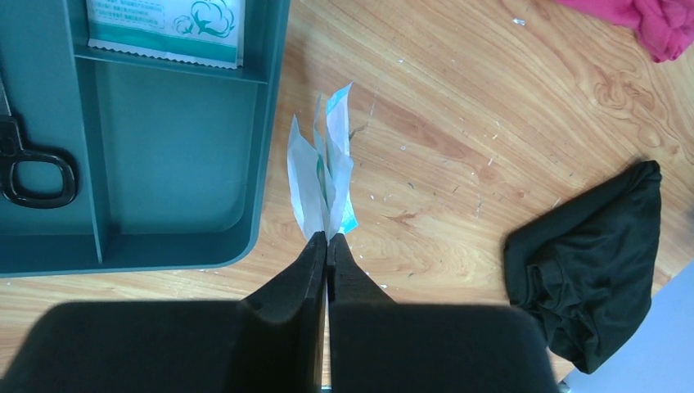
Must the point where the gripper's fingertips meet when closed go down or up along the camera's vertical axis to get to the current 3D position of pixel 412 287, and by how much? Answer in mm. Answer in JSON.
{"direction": "down", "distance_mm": 65}

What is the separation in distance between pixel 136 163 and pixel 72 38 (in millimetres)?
68

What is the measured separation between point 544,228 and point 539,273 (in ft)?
0.137

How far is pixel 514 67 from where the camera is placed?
230 mm

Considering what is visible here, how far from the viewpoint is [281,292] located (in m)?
0.084

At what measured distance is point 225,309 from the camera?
3.3cm

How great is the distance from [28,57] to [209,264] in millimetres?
124

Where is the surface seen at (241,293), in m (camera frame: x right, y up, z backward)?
(-0.075, -0.072, -0.256)

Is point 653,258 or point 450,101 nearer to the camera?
point 450,101

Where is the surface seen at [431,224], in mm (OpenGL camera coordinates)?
(71, -24, -283)

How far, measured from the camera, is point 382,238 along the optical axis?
273 mm

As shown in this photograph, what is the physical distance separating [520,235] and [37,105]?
34.6 centimetres

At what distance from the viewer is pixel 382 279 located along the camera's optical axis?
11.76 inches

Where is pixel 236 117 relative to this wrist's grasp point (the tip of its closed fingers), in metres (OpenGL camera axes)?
(-0.051, 0.061, -0.039)

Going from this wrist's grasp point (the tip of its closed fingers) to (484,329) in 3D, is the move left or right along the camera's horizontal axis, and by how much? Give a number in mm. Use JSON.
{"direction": "right", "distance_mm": 19}

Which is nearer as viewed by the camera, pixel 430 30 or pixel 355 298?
pixel 355 298

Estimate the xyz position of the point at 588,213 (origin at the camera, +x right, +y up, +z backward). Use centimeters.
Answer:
(22.3, -1.7, -31.8)

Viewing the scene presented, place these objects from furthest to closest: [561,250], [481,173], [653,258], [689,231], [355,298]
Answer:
1. [689,231]
2. [653,258]
3. [561,250]
4. [481,173]
5. [355,298]

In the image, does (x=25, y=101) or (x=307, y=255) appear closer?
(x=307, y=255)

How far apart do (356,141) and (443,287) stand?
0.188 meters

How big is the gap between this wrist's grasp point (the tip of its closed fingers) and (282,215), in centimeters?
9.0

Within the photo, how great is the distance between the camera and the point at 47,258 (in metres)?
0.174

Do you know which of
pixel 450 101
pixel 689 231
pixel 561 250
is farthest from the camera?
pixel 689 231

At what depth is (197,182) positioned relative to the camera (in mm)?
200

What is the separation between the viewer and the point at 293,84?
19.0cm

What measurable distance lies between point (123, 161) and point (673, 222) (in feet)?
1.856

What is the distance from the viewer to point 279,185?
0.719 ft
